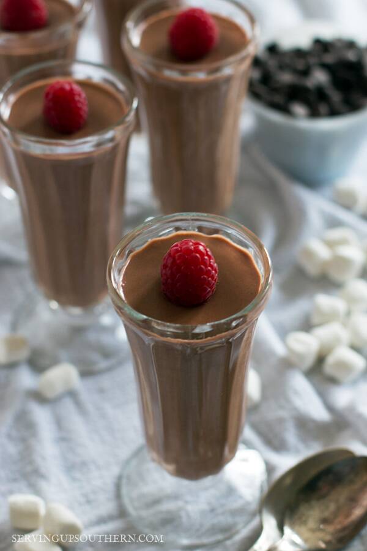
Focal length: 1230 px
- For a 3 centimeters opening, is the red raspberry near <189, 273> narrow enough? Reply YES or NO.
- YES
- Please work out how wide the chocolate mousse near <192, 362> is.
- 4.1 centimeters
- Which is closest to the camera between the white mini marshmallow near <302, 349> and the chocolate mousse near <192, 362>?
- the chocolate mousse
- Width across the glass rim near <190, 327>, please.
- 5.8 centimeters
